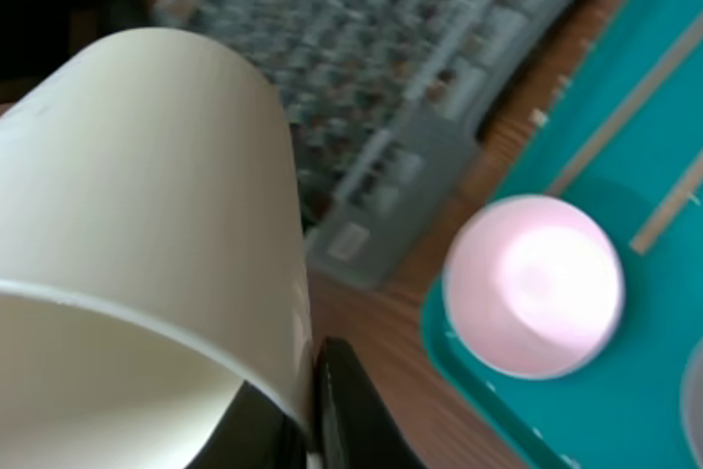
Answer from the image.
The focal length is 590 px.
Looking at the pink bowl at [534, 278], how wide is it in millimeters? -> ~117 millimeters.
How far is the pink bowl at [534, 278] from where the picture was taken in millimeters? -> ~411 millimeters.
